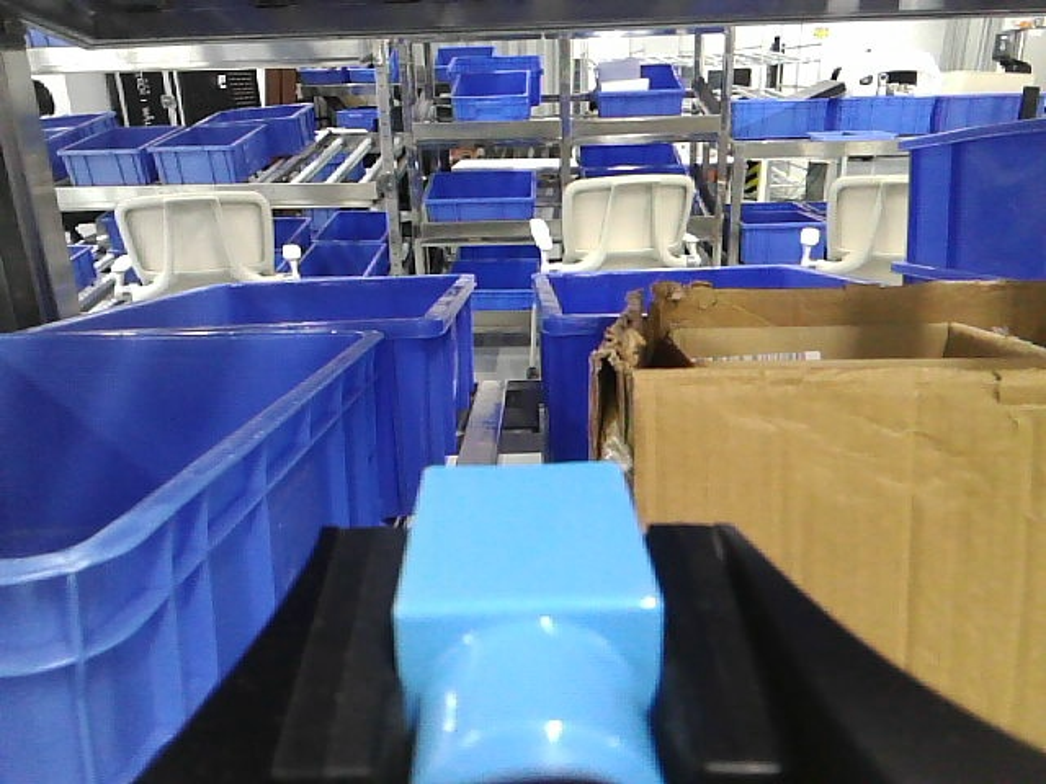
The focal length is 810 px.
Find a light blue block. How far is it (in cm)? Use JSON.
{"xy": [528, 613], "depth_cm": 8.5}
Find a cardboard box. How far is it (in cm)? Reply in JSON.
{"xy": [885, 474], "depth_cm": 31.3}
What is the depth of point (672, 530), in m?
0.106
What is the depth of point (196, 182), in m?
2.541
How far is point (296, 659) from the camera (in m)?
0.082
